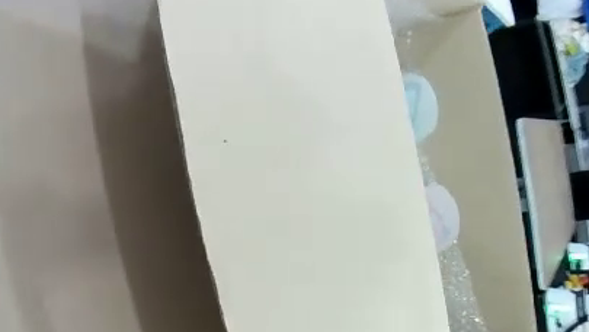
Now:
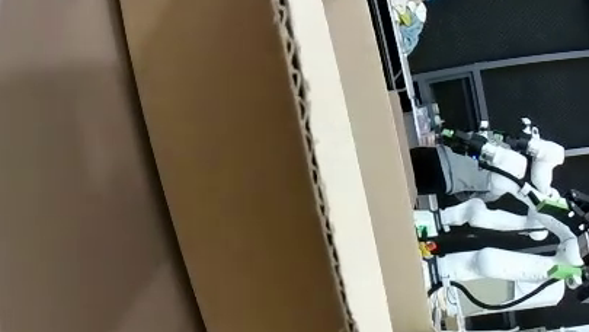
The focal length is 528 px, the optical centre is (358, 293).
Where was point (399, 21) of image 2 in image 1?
[564, 51]
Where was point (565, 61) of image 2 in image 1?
out of view
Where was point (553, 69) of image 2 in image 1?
out of view
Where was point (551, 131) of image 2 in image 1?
out of view
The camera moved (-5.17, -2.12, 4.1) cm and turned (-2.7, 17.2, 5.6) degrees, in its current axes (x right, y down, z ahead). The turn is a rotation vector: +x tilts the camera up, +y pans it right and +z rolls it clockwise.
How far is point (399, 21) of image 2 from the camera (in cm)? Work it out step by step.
Match in image 1: (564, 51)
Lens distortion: too large to triangulate
Depth by eye: about 410.0 cm
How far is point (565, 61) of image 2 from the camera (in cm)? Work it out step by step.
Match in image 1: out of view, so can't triangulate
Depth by eye: about 403.6 cm
